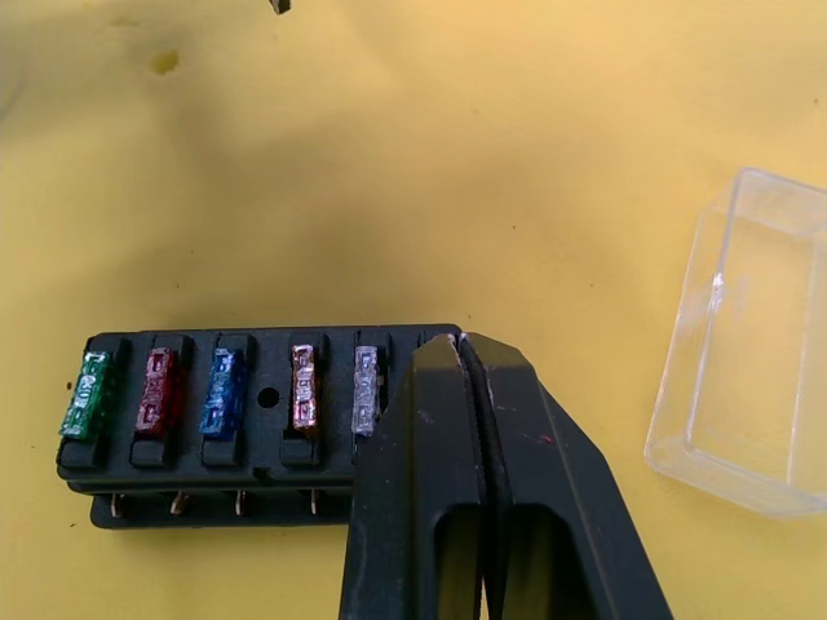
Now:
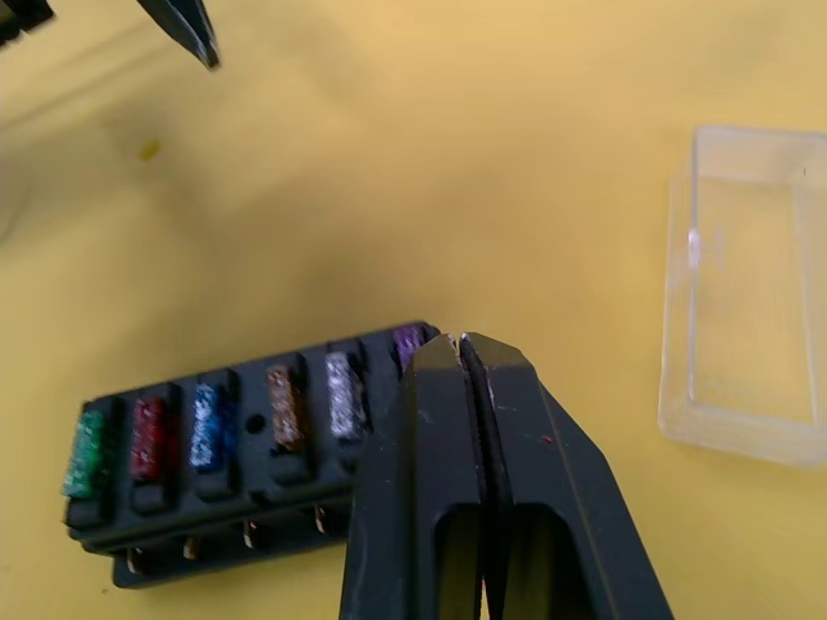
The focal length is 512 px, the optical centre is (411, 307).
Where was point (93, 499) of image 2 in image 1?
[88, 442]
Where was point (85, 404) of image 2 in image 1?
[90, 339]
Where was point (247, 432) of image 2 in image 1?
[258, 404]
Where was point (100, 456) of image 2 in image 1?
[100, 398]
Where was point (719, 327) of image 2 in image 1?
[722, 373]
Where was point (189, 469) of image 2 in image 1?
[196, 433]
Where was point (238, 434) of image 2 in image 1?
[248, 404]
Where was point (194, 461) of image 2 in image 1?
[204, 427]
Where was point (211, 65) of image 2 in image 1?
[280, 8]
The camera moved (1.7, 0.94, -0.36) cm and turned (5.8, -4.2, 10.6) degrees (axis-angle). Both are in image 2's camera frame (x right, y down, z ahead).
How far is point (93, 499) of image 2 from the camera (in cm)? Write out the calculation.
Match in image 1: (88, 442)
Lens distortion: small
With the camera's turn undone = (88, 442) rotated by (-5.8, 4.2, -10.6) degrees = (162, 546)
Parallax in x = 162 - 93 = 69 px
Pixels from centre = 162 - 411 = -249 px
Depth = (focal length * move right - pixels from centre * move ahead) / parallax = (512 * 1.7 - (-249) * (-0.36)) / 69 = (870.4 - 89.64) / 69 = 780.76 / 69 = 11.3 cm
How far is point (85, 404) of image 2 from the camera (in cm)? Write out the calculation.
Match in image 1: (90, 339)
Lens distortion: small
With the camera's turn undone = (90, 339) rotated by (-5.8, 4.2, -10.6) degrees = (151, 443)
Parallax in x = 151 - 85 = 66 px
Pixels from centre = 151 - 411 = -260 px
Depth = (focal length * move right - pixels from centre * move ahead) / parallax = (512 * 1.7 - (-260) * (-0.36)) / 66 = (870.4 - 93.6) / 66 = 776.8 / 66 = 11.8 cm
